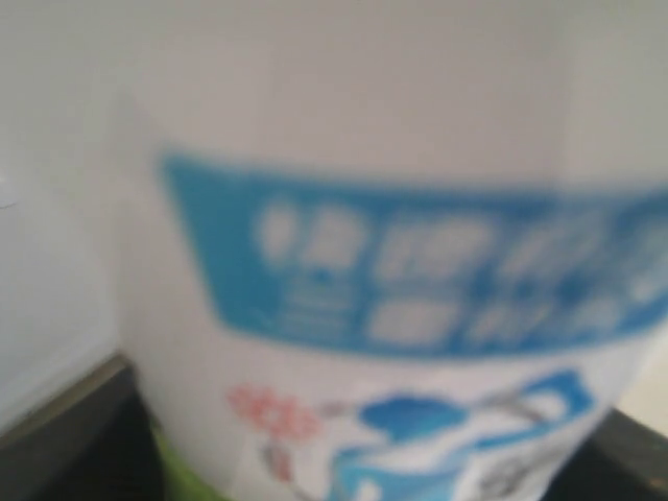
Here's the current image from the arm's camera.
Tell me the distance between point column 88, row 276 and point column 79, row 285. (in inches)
0.2 inches
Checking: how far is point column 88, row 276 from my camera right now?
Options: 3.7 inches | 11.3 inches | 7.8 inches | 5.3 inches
7.8 inches
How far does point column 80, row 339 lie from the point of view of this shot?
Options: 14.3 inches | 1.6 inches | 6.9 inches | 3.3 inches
6.9 inches
